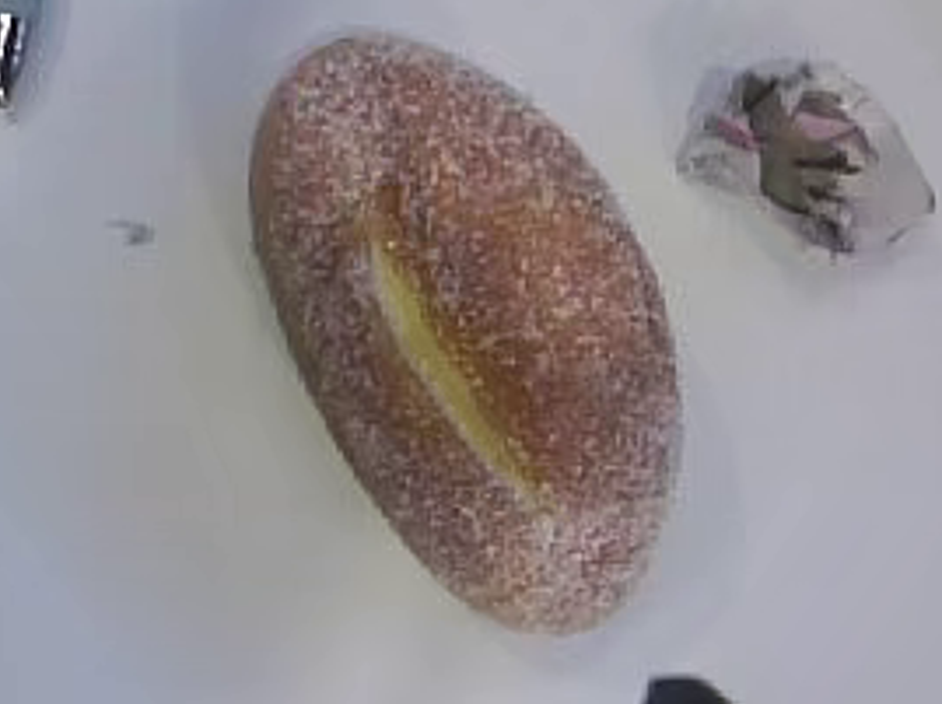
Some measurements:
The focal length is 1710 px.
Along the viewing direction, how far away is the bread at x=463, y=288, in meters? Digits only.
0.284
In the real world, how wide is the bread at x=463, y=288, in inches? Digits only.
2.4
